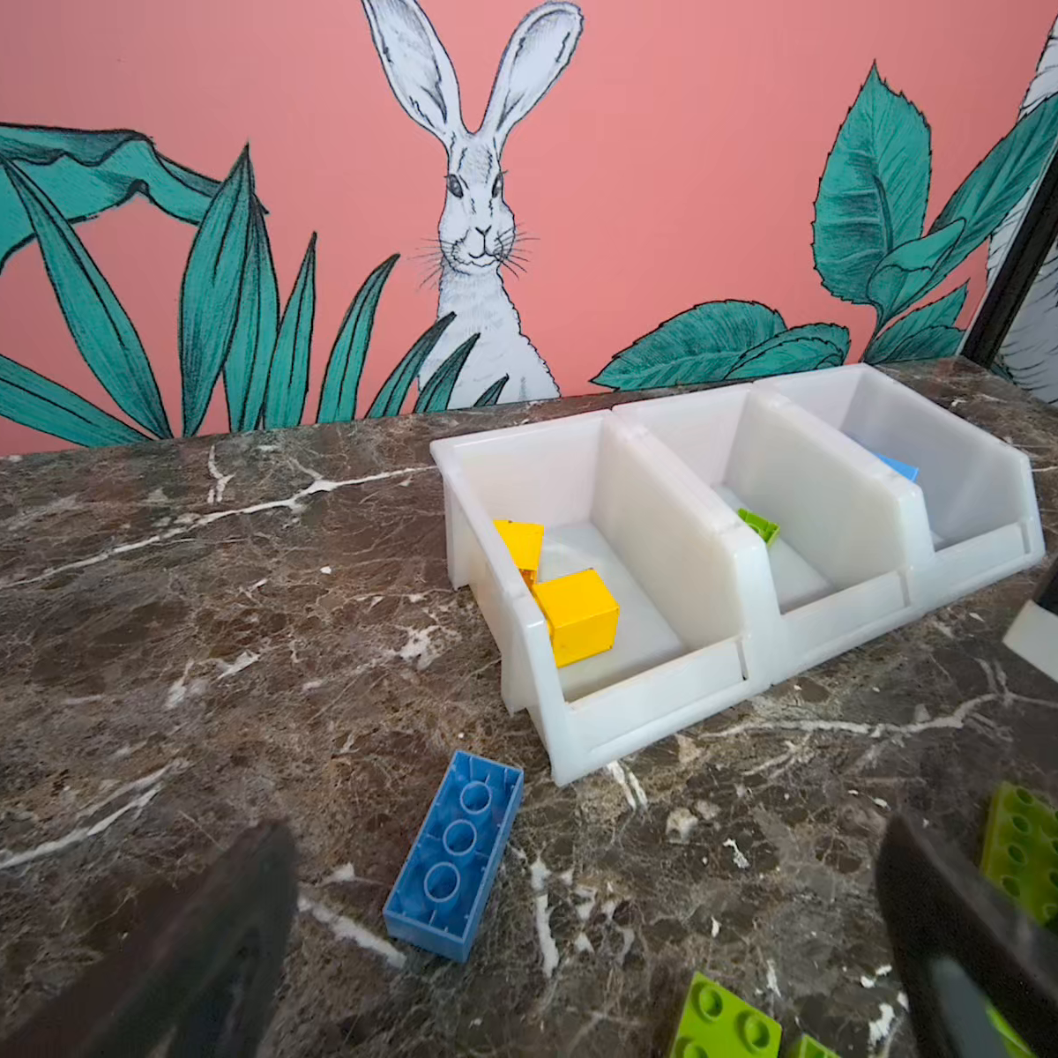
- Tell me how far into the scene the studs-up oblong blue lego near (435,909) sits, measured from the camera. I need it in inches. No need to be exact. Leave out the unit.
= 9
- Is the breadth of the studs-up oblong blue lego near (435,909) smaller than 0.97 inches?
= no
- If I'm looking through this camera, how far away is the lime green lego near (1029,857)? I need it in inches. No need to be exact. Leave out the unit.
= 10
